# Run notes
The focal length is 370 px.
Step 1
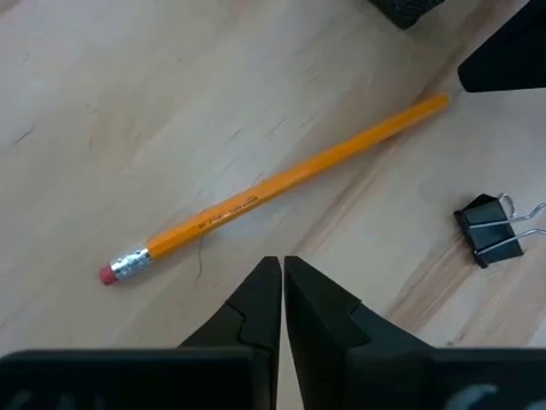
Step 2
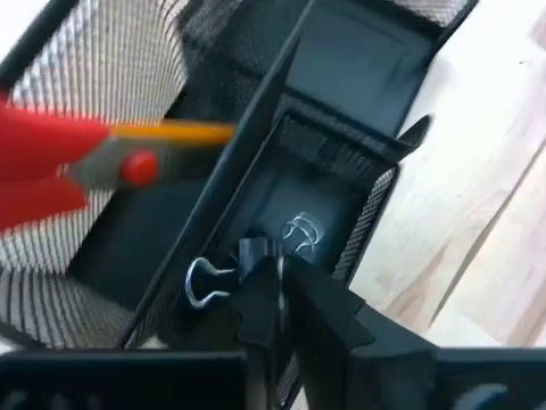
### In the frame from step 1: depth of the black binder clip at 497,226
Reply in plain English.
It's 194 millimeters away.

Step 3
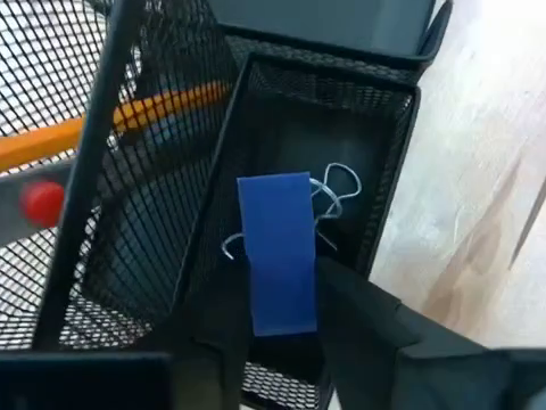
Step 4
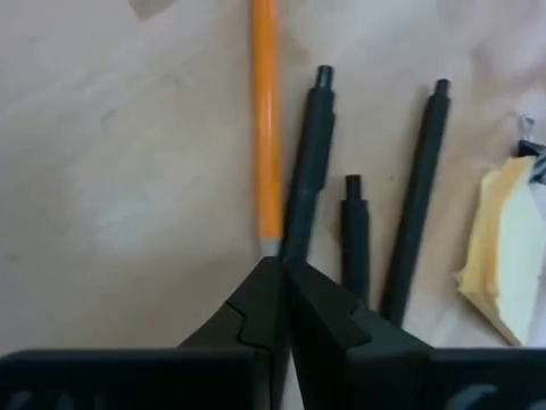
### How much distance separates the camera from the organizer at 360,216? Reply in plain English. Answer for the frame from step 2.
Roughly 184 millimeters from the viewpoint.

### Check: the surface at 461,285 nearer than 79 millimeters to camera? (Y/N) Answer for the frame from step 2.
N

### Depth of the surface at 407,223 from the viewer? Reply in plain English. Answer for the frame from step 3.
150 millimeters, roughly.

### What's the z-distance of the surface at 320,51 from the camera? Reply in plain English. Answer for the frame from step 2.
That's 208 millimeters.

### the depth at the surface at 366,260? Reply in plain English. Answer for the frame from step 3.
Depth: 140 millimeters.

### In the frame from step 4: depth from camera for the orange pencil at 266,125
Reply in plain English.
117 millimeters.

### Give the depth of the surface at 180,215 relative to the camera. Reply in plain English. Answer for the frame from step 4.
Roughly 104 millimeters from the viewpoint.

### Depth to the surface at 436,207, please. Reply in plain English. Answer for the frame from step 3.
Around 150 millimeters.

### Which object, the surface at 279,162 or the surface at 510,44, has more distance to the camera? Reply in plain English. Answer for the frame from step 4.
Probably the surface at 510,44.

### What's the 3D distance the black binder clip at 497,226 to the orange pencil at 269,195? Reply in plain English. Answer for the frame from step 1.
They're about 122 millimeters apart.

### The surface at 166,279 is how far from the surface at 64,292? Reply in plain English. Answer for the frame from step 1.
The distance is about 38 millimeters.

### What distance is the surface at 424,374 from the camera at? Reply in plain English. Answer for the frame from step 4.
Approximately 37 millimeters.

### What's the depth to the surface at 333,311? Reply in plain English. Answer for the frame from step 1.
I'd estimate 71 millimeters.

